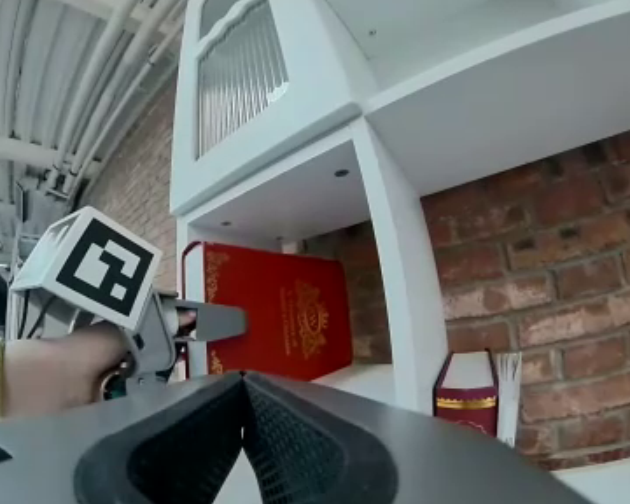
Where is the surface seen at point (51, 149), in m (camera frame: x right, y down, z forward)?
(-2.675, -1.103, 1.751)

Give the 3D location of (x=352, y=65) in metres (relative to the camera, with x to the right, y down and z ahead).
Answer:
(0.050, -0.198, 0.255)

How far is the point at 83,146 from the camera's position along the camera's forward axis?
1494 millimetres

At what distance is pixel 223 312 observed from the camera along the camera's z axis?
0.741 ft

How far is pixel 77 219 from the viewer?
4.76 inches

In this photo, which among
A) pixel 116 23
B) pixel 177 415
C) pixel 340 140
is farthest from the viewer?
pixel 116 23

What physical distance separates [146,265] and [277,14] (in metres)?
0.357

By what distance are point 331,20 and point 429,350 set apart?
39.8cm

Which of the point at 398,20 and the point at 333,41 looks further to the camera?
the point at 398,20

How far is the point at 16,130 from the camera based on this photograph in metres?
1.373

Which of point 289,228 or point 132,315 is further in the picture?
point 289,228

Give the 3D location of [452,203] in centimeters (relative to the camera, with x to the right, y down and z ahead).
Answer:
(23.9, -8.0, 45.2)

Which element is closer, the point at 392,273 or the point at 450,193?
the point at 392,273

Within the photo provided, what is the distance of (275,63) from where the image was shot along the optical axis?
0.897 feet

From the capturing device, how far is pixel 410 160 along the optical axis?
30.8 cm

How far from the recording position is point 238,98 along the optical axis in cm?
30.5

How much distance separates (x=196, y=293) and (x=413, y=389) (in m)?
0.207

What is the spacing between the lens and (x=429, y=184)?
38.8 cm

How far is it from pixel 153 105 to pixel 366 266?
168.0 centimetres

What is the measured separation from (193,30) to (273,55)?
34.3cm

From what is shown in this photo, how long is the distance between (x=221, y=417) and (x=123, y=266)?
0.118 meters

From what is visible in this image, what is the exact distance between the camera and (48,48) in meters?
0.919

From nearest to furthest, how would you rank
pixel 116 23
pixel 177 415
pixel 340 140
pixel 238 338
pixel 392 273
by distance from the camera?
pixel 177 415 < pixel 392 273 < pixel 340 140 < pixel 238 338 < pixel 116 23
